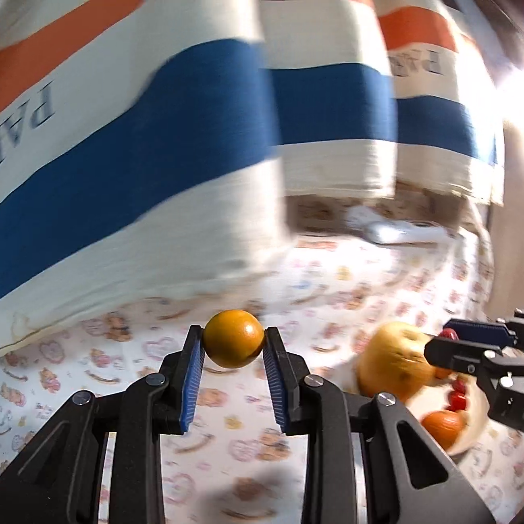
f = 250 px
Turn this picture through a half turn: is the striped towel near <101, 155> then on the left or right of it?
right
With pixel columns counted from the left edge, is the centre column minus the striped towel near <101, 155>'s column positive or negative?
positive
